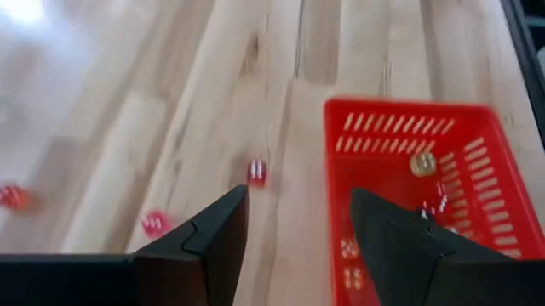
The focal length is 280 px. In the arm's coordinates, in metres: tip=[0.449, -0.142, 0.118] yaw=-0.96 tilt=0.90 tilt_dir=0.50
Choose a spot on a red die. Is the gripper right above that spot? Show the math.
Red die: pixel (256, 175)
Going straight down, the gripper lands at: (271, 254)
Gap right in the image ≈ -0.014 m
Gap up in the image ≈ 0.052 m
Image right, in the arm's axes = (cos(yaw), sin(yaw)) = (cos(-0.96), sin(-0.96)) = (0.574, -0.819)
Image up, in the arm's axes = (-sin(yaw), cos(yaw)) = (0.819, 0.574)
Move = gap right · image right + gap up · image up = -0.014 · (0.574, -0.819) + 0.052 · (0.819, 0.574) = (0.035, 0.041) m
Goal = tip + move = (0.449, -0.142) + (0.035, 0.041) = (0.484, -0.101) m
Length of the move = √(0.035² + 0.041²) = 0.054 m
Lined up (within 0.02 m)? 0.054 ≥ 0.02, so no
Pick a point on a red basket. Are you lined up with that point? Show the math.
Red basket: pixel (379, 132)
Going straight down, the gripper lands at: (271, 254)
Gap right in the image ≈ 0.071 m
Gap up in the image ≈ 0.076 m
Image right, in the arm's axes = (cos(yaw), sin(yaw)) = (cos(-0.96), sin(-0.96)) = (0.574, -0.819)
Image up, in the arm's axes = (-sin(yaw), cos(yaw)) = (0.819, 0.574)
Move = gap right · image right + gap up · image up = 0.071 · (0.574, -0.819) + 0.076 · (0.819, 0.574) = (0.103, -0.015) m
Goal = tip + move = (0.449, -0.142) + (0.103, -0.015) = (0.552, -0.157) m
Length of the move = √(0.103² + (-0.015)²) = 0.104 m
Lined up (within 0.02 m)? 0.104 ≥ 0.02, so no
